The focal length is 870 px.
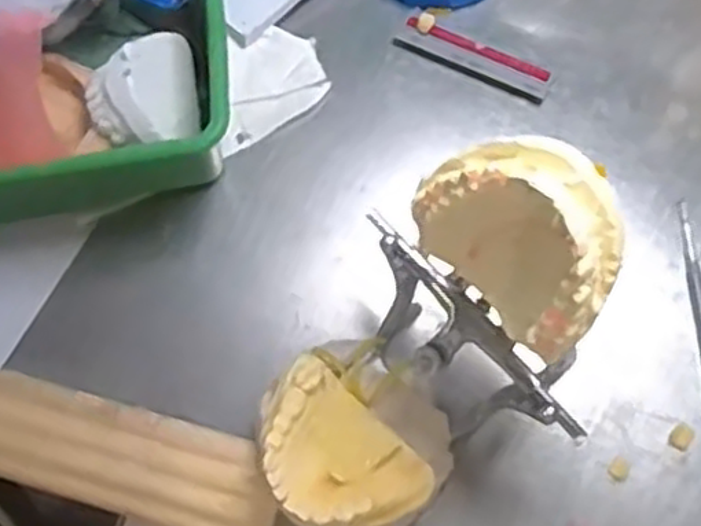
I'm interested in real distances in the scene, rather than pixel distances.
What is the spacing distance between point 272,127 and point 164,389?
13.5 cm

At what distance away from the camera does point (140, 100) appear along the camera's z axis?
38.6cm

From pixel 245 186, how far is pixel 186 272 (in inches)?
1.97

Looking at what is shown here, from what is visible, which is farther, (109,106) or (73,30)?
(73,30)

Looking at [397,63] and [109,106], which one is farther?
[397,63]

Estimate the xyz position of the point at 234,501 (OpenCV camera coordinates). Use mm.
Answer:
(-48, 96, 378)

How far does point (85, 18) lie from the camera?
1.447ft

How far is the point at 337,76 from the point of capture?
442 mm

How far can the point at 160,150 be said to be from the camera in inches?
14.16

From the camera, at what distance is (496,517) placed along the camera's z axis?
379 millimetres

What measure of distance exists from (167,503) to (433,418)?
0.116 metres

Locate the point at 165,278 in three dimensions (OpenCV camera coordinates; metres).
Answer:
(-0.087, 0.006, 0.416)

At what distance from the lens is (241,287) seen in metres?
0.416

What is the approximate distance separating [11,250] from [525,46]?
277 mm

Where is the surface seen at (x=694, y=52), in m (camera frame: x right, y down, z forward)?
(0.178, -0.109, 0.443)

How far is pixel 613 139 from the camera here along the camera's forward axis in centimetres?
42.7

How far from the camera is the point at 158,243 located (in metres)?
0.419

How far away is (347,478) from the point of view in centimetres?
35.9

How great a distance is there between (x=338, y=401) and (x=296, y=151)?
5.16 inches

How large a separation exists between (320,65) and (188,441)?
0.193 m
